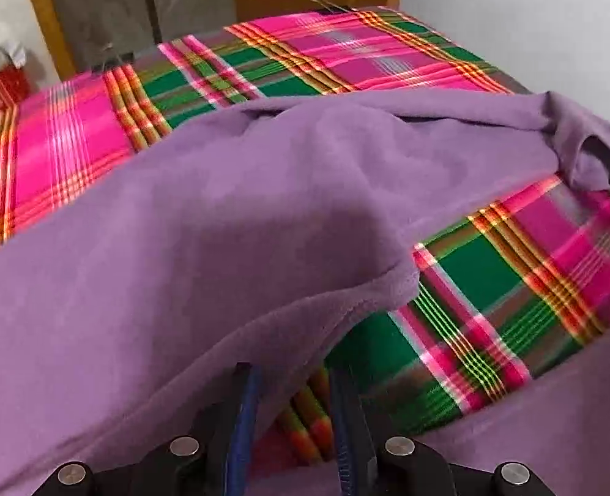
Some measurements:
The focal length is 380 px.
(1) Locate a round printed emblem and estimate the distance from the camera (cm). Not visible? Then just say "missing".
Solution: missing
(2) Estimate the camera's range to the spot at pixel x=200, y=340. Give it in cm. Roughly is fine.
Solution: It's 15 centimetres away.
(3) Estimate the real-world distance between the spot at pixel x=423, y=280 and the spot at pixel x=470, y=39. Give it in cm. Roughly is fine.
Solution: It's about 99 centimetres.
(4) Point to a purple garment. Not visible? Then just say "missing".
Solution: x=177, y=248
